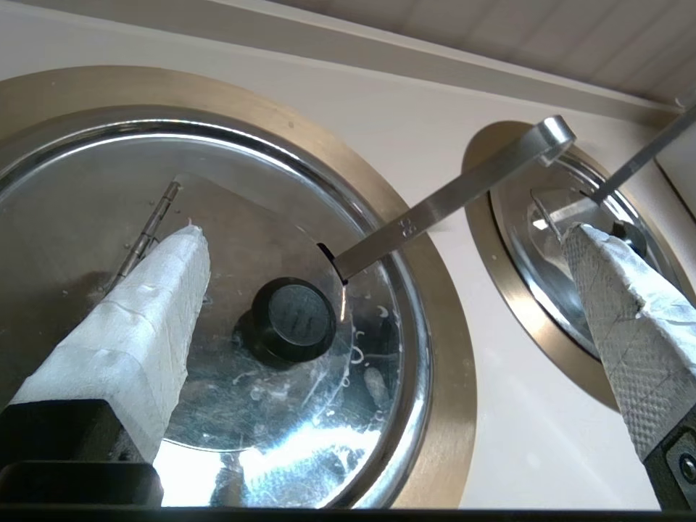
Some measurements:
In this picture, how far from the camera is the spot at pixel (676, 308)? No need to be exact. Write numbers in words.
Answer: four inches
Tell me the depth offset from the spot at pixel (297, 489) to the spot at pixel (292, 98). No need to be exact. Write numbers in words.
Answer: five inches
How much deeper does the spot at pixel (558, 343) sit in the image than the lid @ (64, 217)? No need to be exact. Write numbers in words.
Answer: five inches
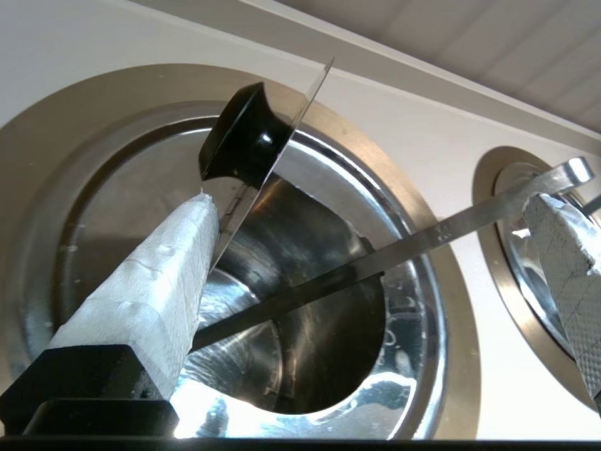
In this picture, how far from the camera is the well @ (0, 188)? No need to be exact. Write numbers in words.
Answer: seven inches
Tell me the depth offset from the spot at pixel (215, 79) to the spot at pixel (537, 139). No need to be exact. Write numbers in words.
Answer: ten inches
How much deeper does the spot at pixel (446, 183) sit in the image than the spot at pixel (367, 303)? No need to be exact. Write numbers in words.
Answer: five inches
